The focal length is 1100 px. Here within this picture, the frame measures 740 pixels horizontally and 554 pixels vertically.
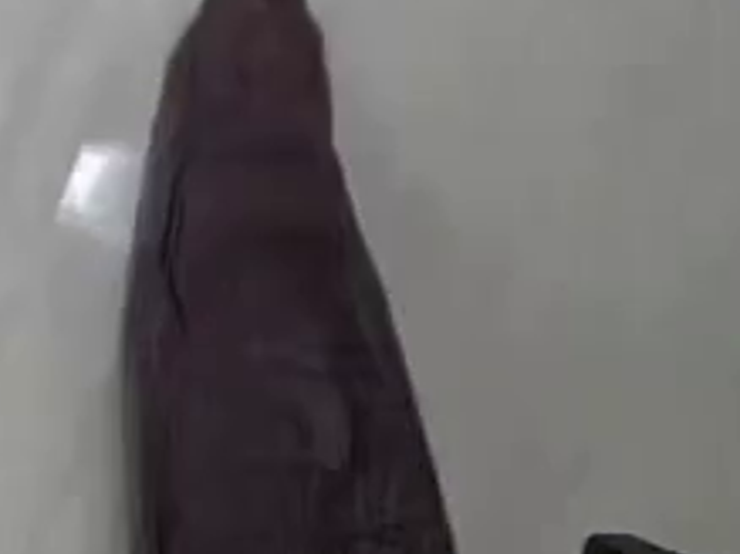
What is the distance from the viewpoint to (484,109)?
17.6 cm

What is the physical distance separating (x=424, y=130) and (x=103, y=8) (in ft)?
0.169

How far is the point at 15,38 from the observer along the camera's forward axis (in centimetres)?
16.0

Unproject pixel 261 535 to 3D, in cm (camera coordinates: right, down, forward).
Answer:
(-1.0, 2.4, 10.1)

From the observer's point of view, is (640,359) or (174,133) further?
(640,359)

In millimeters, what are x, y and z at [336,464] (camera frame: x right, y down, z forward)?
(-4, 18, 108)

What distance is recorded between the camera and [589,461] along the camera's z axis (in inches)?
6.03

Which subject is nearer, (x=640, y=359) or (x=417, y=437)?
(x=417, y=437)

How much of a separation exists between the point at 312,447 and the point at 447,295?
0.055 meters

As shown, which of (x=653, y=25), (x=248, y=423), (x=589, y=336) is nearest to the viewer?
(x=248, y=423)

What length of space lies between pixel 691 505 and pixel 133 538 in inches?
2.95

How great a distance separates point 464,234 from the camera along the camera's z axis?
0.164m

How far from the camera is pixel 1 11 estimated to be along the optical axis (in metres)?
0.161

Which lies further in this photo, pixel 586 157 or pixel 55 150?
pixel 586 157

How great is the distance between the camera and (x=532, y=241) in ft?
0.547

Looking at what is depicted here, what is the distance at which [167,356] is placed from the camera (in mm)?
113

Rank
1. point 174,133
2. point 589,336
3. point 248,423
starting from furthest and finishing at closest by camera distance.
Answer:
point 589,336
point 174,133
point 248,423

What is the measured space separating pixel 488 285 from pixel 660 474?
3.4 centimetres

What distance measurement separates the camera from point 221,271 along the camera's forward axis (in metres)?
0.121

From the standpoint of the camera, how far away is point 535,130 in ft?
0.579

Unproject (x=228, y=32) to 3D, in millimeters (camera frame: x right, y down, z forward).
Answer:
(-19, -32, 147)

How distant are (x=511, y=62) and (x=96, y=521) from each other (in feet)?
0.318
